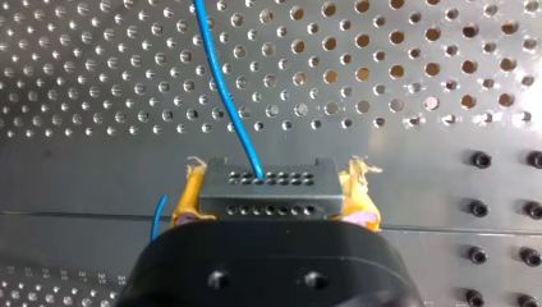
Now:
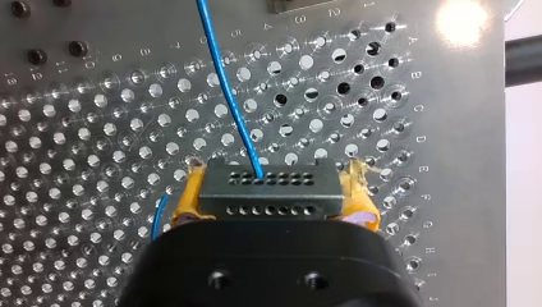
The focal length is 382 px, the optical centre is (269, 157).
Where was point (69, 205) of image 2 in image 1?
out of view
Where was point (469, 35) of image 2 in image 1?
out of view
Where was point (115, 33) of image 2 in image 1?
out of view
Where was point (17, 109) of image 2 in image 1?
out of view
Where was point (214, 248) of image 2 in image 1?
on the gripper
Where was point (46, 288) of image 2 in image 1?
out of view
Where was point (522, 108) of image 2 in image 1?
out of view
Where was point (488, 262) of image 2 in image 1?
out of view
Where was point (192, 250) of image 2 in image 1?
on the gripper
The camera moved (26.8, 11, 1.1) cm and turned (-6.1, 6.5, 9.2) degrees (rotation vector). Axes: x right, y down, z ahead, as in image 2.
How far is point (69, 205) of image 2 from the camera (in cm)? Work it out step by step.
Same point in image 1: out of view, so can't triangulate
Depth ≈ 29.4 cm
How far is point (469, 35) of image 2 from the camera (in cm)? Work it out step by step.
Same point in image 1: out of view, so can't triangulate
Depth ≈ 22.1 cm
